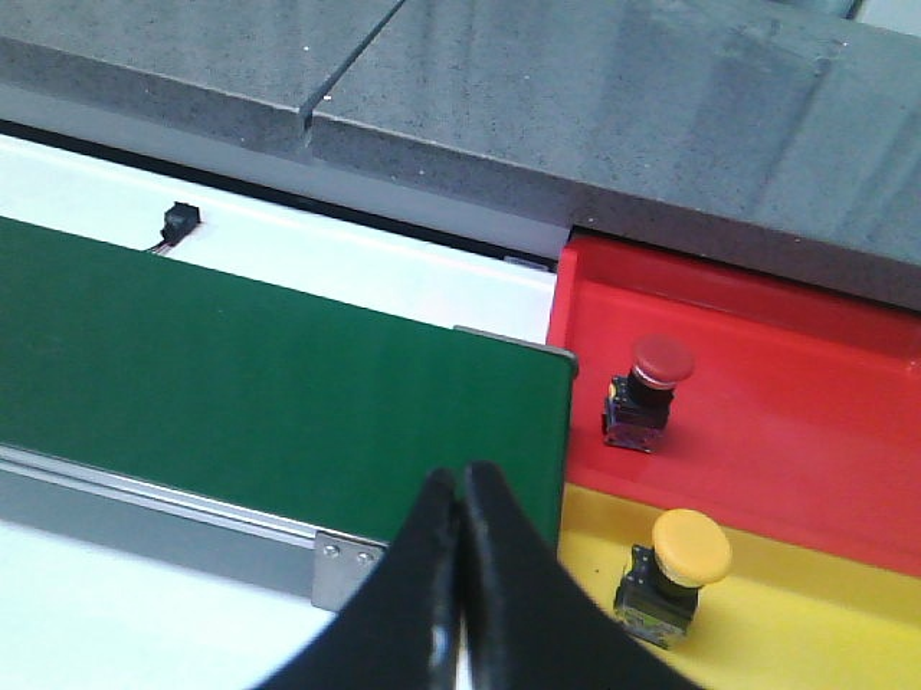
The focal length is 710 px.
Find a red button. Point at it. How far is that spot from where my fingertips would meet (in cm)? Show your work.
Where the fingertips would meet: at (474, 522), depth ≈ 11.7 cm
Red button: at (664, 358), depth ≈ 43.1 cm
Forward = object depth − fingertip depth = 43.1 − 11.7 = 31.4 cm
Right of the fingertips ≈ 12.3 cm
Down from the fingertips ≈ -1.4 cm
Distance = √(forward² + right² + down²) = √(31.4² + 12.3² + (-1.4)²) = 33.8 cm
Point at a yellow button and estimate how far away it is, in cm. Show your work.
Position in the image: (692, 546)
Edge pixels: (681, 509), (702, 583)
Size in the image = √((702 − 681)² + (583 − 509)²) = 77 px
True size ≈ 3.6 cm
Distance = focal length × true size / size in the image = 710 × 3.6 / 77 = 33.2 cm
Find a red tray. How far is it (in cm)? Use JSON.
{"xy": [792, 442], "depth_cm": 50.4}
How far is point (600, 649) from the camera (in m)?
0.066
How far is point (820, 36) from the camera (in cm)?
94.9
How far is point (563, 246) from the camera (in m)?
0.588
